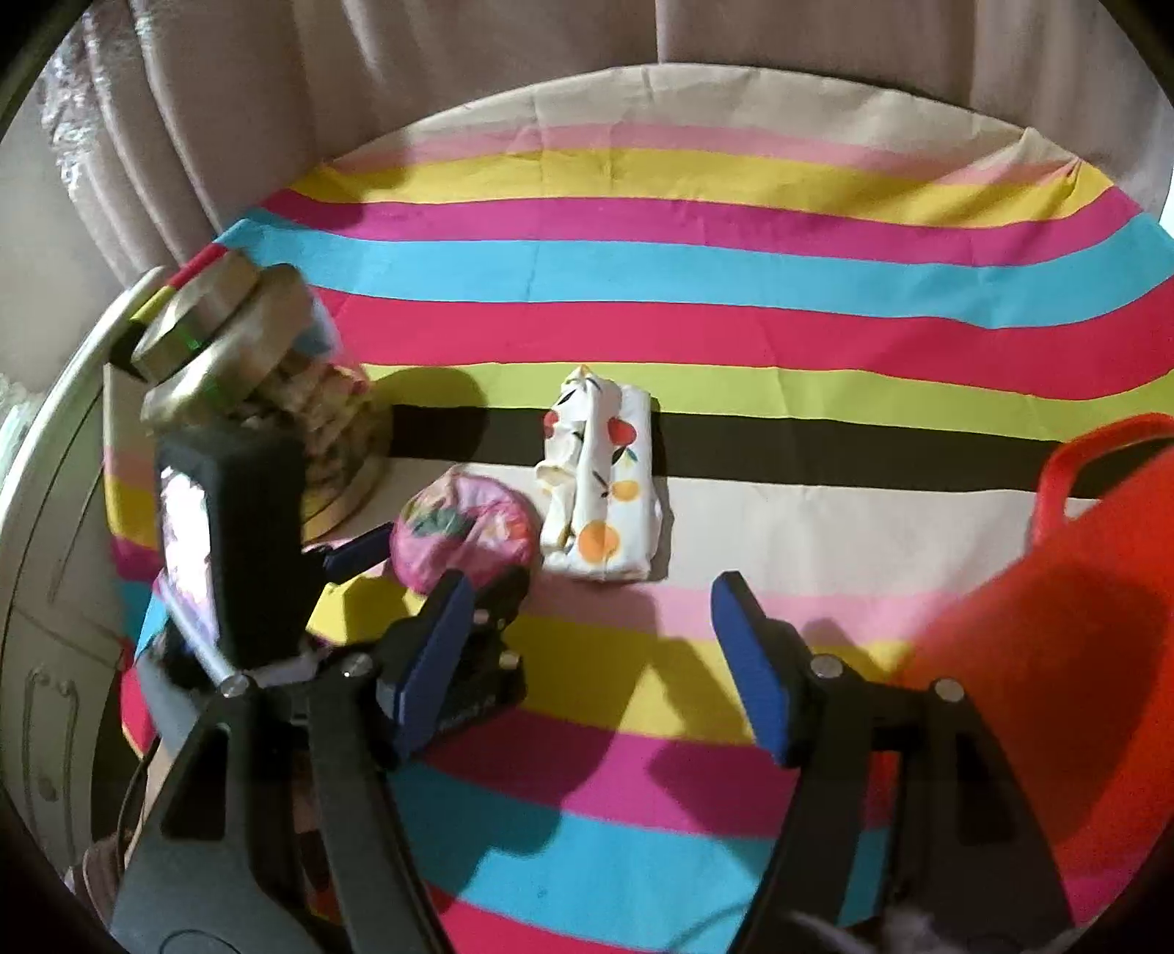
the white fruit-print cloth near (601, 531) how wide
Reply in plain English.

The real width of the white fruit-print cloth near (601, 531) is roughly 5.6 centimeters.

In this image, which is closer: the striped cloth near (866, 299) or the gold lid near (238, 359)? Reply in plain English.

Comparing the striped cloth near (866, 299) with the gold lid near (238, 359), the nearer to the camera is the gold lid.

